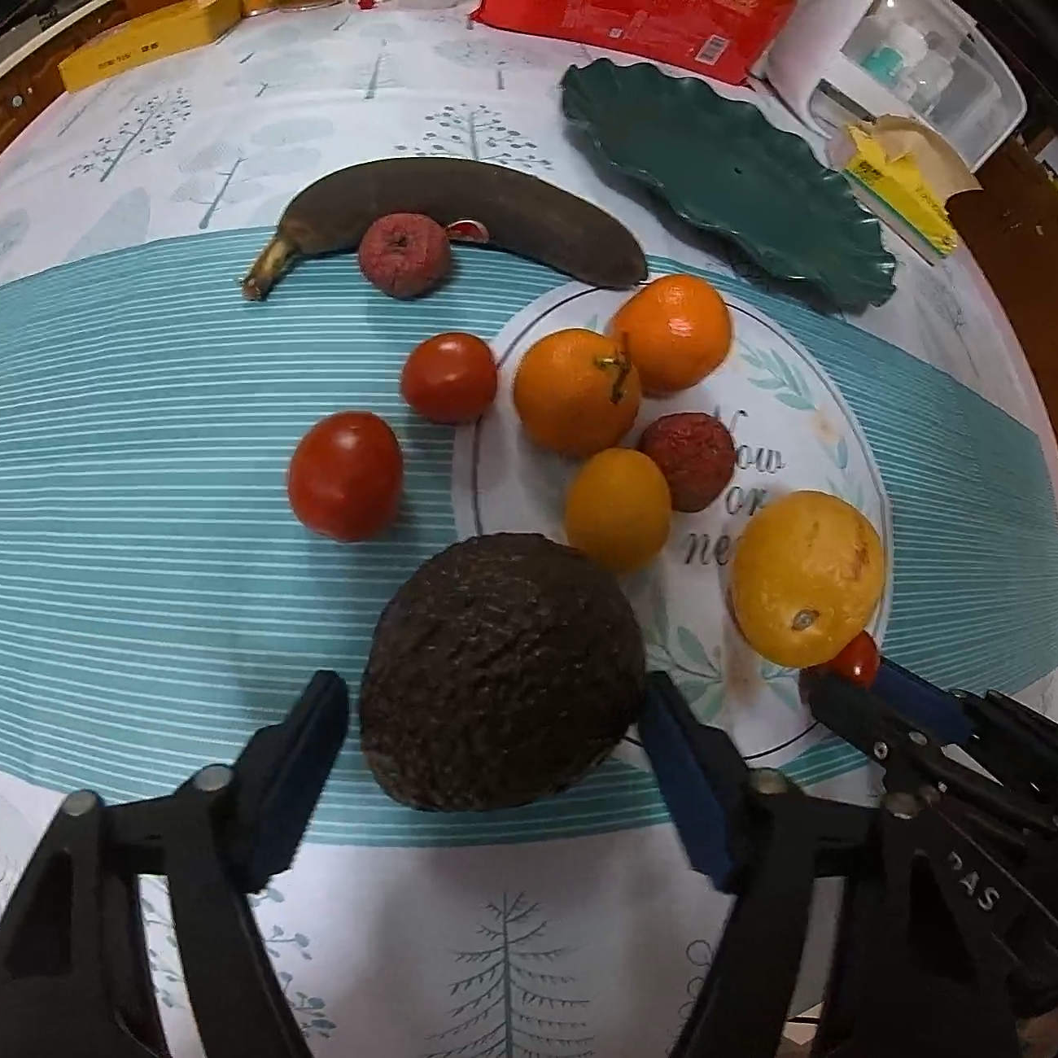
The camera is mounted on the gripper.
| the dark avocado aperture needed | 5.9 cm |
| Distance (the printed white plate near (806, 406), the dark avocado near (502, 679)) | 19.3 cm |
| camera range to the blackened banana | 15.0 cm |
| the printed white plate/the dark avocado closer to camera | the dark avocado |
